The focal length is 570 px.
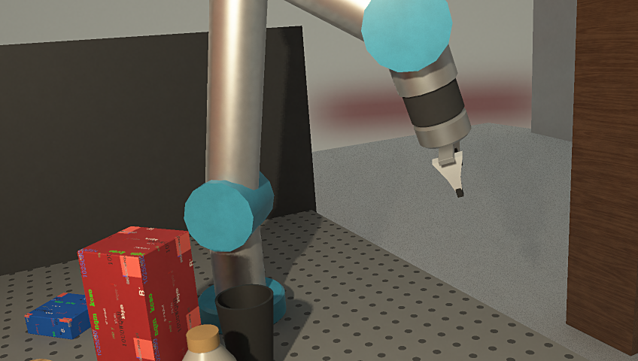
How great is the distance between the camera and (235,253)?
0.764m

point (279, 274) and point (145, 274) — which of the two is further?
point (279, 274)

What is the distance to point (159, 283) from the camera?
52.5 centimetres

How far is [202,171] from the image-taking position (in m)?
1.176

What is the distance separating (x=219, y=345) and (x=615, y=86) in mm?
1629

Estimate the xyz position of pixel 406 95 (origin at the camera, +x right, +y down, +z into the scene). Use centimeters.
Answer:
(10.0, -9.8, 65.3)

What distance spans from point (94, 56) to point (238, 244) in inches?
21.03

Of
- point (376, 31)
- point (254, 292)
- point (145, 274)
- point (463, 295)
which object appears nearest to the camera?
point (145, 274)

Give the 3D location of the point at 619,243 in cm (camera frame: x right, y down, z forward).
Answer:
(96.2, 20.1, 182.7)

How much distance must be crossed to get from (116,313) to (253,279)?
0.894 feet

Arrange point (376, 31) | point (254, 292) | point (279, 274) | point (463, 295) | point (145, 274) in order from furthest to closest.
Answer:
point (279, 274)
point (463, 295)
point (254, 292)
point (376, 31)
point (145, 274)

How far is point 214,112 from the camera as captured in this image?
722 millimetres

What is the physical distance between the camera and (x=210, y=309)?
0.772m

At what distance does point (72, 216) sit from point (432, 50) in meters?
0.787

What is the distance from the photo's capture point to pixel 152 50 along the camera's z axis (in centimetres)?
108.9

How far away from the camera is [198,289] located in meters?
0.921

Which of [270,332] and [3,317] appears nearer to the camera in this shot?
[270,332]

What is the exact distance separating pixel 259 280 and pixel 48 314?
0.303 metres

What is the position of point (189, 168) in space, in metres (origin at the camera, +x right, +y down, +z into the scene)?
(-0.263, -0.025, 1.164)

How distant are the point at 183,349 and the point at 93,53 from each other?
0.686 m

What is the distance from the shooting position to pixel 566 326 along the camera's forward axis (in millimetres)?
2075

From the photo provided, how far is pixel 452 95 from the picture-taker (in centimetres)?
65.0
